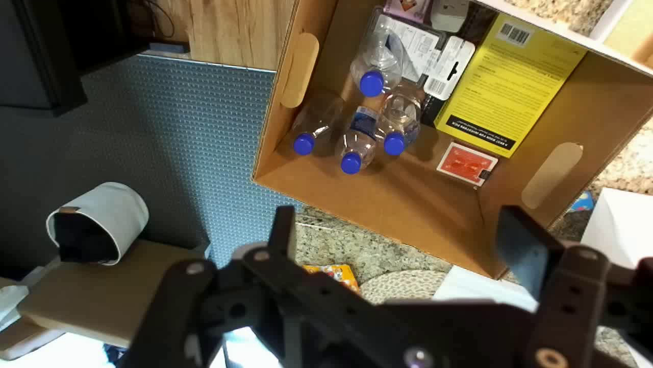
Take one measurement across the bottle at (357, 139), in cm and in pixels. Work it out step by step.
Real size ≈ 5.7 cm
Endpoints: (341, 139), (375, 141)
Apparent size = √((375 - 341)² + (141 - 139)²) = 34 px
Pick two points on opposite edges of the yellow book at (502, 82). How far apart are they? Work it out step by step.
Real size ≈ 14.1 cm
Endpoints: (469, 63), (544, 108)
Apparent size = √((544 - 469)² + (108 - 63)²) = 87 px
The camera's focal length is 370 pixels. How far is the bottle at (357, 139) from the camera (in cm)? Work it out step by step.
Distance = focal length × real size / apparent size = 370 × 5.7 / 34 = 62.0 cm
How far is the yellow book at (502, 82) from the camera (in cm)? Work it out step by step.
Distance = focal length × real size / apparent size = 370 × 14.1 / 87 = 60.0 cm
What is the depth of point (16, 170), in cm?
227.3
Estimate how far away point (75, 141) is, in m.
2.05
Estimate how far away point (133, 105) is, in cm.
184.1
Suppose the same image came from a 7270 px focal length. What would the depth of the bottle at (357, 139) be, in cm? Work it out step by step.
Distance = focal length × real size / apparent size = 7270 × 5.7 / 34 = 1218.8 cm
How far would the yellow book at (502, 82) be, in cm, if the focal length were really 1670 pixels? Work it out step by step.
Distance = focal length × real size / apparent size = 1670 × 14.1 / 87 = 270.7 cm
